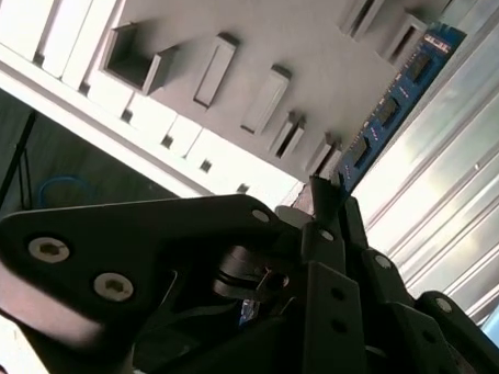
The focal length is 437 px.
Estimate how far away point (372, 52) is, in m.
0.336
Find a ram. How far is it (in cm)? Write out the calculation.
Pixel: (403, 86)
Edge pixels: (342, 176), (451, 26)
Apparent size = sqrt((451 - 342)**2 + (176 - 26)**2) = 185 px
Actual size ~ 6.2 cm
Depth = focal length * actual size / apparent size = 437 * 6.2 / 185 = 14.6 cm
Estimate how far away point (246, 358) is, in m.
0.078
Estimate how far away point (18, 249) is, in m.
0.072
